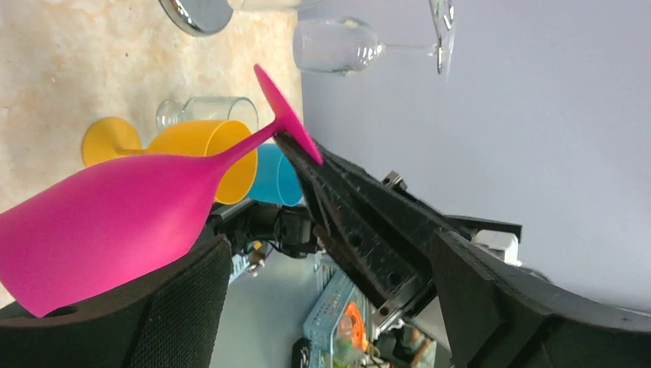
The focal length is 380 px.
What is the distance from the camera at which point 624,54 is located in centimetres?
64.5

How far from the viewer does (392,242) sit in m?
0.218

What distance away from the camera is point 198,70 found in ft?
1.797

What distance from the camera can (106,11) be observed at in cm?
41.1

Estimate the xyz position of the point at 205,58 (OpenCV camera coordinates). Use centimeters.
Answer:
(-17.5, -18.4, 55.8)

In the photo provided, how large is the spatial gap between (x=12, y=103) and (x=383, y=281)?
0.360 m

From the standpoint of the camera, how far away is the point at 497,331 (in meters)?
0.088

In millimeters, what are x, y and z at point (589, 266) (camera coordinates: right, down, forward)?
(568, 178, 781)

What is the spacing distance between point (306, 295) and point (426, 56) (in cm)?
64.6

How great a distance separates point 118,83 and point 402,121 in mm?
580

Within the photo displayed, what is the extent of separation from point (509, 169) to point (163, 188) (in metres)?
0.752

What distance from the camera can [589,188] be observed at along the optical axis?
733mm

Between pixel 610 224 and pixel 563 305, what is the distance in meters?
0.853

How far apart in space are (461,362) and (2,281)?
21.4 centimetres

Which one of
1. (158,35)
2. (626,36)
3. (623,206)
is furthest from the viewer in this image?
(623,206)

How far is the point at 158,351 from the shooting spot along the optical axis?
8.5cm

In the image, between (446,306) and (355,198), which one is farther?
(355,198)

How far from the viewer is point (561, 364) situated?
2.49 inches

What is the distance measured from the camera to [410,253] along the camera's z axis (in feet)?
0.702

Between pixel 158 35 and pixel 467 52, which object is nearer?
pixel 158 35

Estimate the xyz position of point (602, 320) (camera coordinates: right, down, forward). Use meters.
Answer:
(0.046, 0.022, 0.059)

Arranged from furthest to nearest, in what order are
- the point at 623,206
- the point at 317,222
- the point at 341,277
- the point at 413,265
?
the point at 341,277
the point at 623,206
the point at 317,222
the point at 413,265
